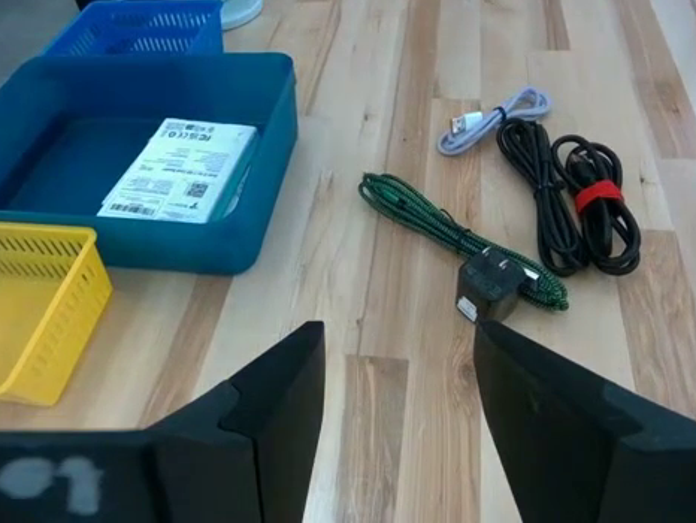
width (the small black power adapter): 5 centimetres
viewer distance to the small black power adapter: 29 centimetres
